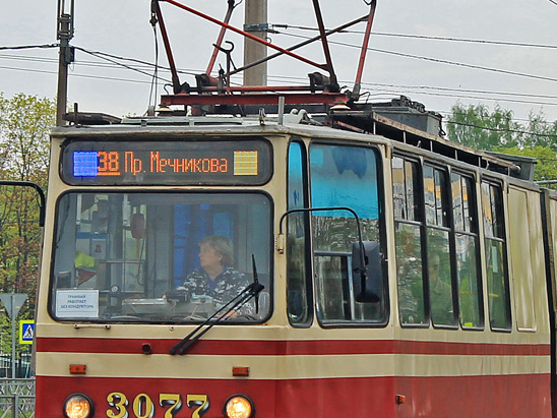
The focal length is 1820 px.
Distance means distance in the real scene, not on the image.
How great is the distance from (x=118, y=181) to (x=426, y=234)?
2467 mm

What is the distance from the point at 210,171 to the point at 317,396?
154 cm

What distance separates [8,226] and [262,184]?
56154mm

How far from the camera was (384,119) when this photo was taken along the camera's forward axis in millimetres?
12538

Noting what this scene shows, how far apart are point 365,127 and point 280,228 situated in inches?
58.0

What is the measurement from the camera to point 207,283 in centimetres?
1132

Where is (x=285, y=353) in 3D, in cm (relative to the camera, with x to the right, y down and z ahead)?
(4, 88, 1111)

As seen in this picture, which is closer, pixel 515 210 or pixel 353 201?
pixel 353 201

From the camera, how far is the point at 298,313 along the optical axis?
1127cm

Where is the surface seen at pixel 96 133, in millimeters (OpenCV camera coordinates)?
(-1172, -483, 11686)

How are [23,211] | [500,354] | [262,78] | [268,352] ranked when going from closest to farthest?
[268,352]
[500,354]
[262,78]
[23,211]

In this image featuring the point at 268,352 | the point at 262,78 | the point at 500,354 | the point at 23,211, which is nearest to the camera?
the point at 268,352

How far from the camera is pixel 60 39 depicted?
2739cm

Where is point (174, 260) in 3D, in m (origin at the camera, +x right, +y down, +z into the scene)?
(-0.65, 0.32, 11.37)

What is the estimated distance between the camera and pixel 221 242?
11.3 m

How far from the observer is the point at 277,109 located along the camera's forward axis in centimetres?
1259

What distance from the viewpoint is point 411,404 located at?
1242 cm

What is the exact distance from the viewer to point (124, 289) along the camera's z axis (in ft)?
37.5

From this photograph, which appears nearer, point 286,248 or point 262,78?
point 286,248

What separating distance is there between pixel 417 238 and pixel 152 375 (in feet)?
7.86

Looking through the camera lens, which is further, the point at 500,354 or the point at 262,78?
the point at 262,78

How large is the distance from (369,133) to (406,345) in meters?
1.45

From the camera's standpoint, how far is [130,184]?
11.5m
